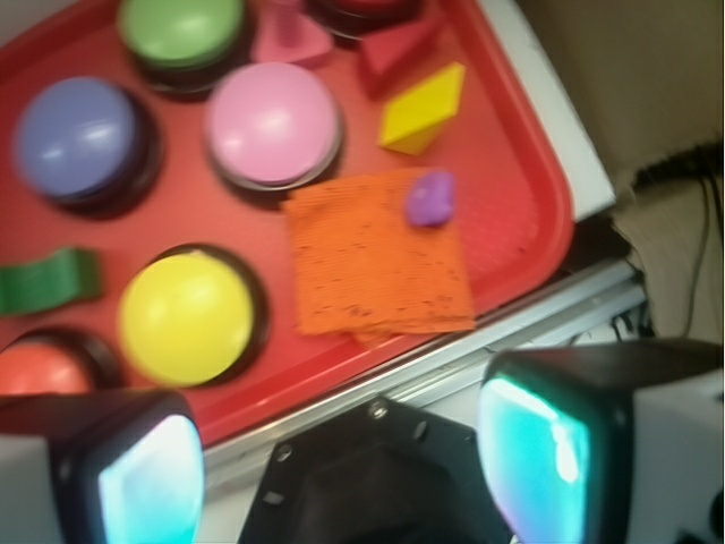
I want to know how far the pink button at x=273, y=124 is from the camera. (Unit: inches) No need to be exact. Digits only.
8
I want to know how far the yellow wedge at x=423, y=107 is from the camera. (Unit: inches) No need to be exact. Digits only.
8
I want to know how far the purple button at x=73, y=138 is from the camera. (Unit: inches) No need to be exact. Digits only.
8
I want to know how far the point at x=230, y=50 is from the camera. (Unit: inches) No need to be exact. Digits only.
9
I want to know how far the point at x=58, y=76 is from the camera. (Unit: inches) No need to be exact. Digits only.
9
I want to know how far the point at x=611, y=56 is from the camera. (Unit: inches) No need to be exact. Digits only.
9
